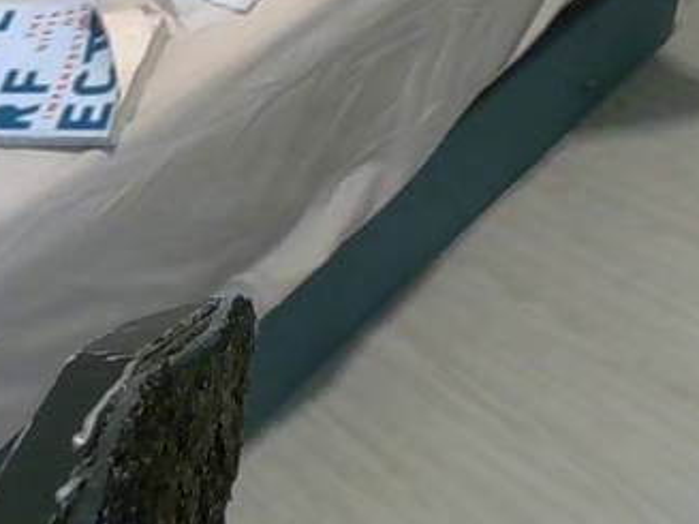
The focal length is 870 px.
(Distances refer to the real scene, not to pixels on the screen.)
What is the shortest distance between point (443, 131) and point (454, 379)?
0.269m

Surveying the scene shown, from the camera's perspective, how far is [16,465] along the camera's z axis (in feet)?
0.228

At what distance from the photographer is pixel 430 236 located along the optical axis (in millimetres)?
1026

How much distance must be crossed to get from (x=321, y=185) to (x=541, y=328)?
0.328 meters

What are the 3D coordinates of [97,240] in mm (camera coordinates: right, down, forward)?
(-183, -16, 653)

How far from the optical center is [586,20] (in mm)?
1040

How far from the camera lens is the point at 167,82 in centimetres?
67.4

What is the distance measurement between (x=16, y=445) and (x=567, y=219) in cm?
105.1

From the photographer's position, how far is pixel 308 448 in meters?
0.921

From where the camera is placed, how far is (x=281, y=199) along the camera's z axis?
77.4cm

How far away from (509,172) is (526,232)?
8.3cm

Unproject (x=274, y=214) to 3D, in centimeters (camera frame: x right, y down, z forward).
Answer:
(-6.6, -4.2, 77.8)

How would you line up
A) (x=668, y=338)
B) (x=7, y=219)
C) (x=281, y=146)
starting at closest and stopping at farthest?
1. (x=7, y=219)
2. (x=281, y=146)
3. (x=668, y=338)

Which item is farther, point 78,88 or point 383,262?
point 383,262

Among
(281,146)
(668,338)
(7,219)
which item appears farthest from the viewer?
(668,338)

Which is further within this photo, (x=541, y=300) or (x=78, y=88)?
(x=541, y=300)

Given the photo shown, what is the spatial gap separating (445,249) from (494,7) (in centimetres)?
32.1

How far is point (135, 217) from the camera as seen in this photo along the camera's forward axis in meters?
0.670

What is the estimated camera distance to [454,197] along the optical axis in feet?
3.349

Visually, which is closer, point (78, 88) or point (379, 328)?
point (78, 88)

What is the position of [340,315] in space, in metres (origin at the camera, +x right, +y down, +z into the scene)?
(-0.009, 0.058, 0.962)

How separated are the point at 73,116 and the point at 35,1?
136mm

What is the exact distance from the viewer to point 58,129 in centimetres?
64.0
